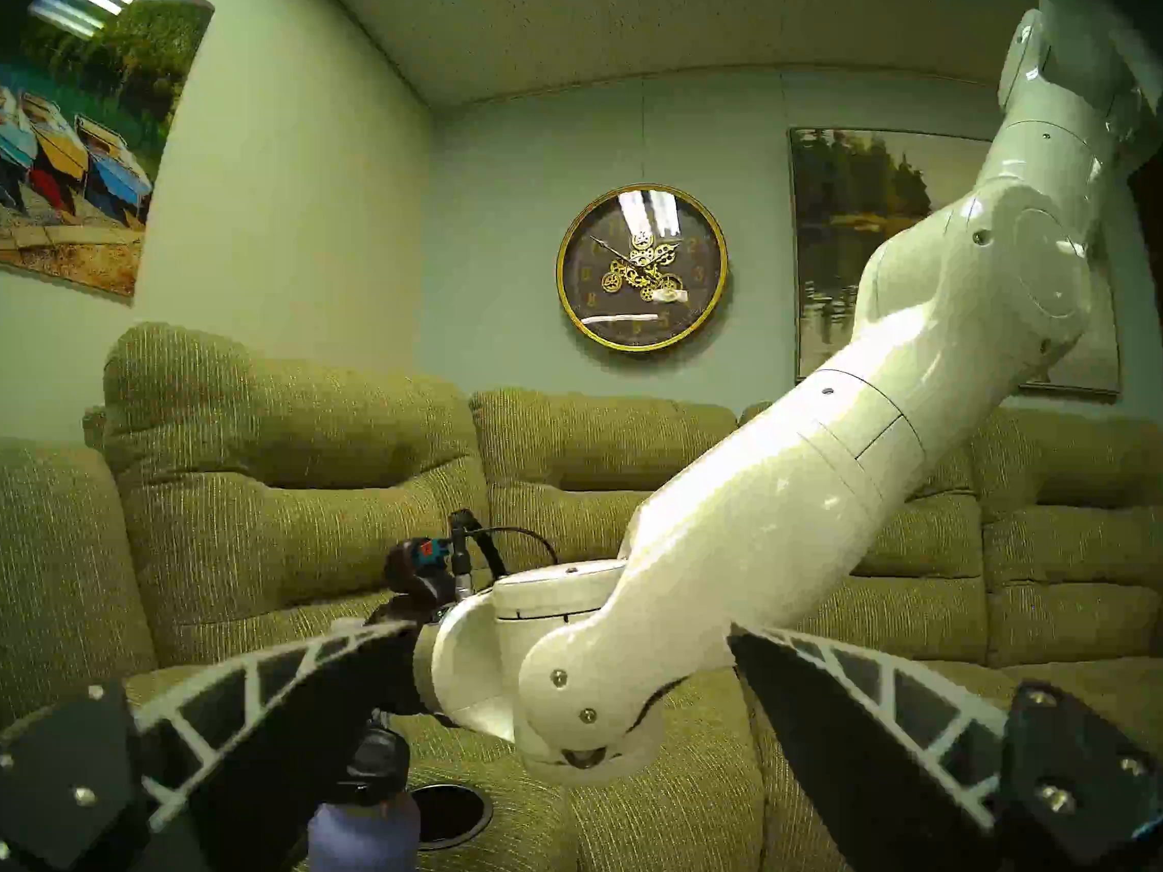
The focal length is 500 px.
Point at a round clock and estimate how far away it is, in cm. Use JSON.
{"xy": [641, 260], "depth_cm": 169.4}
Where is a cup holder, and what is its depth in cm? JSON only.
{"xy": [455, 812], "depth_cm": 46.1}
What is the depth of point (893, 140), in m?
1.435
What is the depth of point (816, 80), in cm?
150.8
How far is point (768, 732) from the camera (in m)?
0.746
